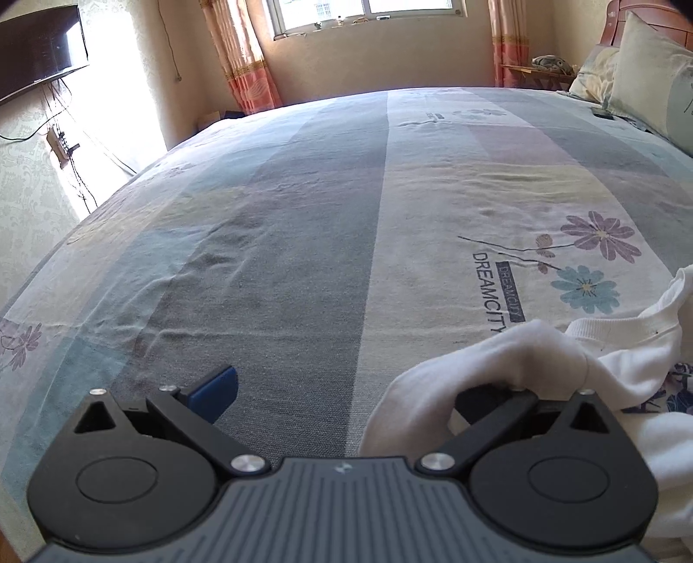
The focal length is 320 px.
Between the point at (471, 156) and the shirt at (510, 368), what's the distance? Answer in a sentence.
In the real scene, the point at (471, 156) and the shirt at (510, 368) are separated by 46.2 cm, point to point.
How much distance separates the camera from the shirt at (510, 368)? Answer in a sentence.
Along the camera's viewing axis, the shirt at (510, 368) is 10.0 cm out.
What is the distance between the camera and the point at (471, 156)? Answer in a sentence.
Seen from the camera, the point at (471, 156) lies at a depth of 46.2 cm.
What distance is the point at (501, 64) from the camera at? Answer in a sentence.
The depth at the point at (501, 64) is 160.6 cm.
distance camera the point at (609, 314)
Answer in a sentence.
From the lens, the point at (609, 314) is about 20.7 cm away.
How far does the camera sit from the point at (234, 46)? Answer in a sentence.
The distance between the camera and the point at (234, 46) comes out to 170.8 cm.
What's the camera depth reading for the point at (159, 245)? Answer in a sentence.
From the lens, the point at (159, 245) is about 43.3 cm away.
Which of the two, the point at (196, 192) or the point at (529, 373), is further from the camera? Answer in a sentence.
From the camera's viewpoint, the farther of the point at (196, 192) and the point at (529, 373) is the point at (196, 192).
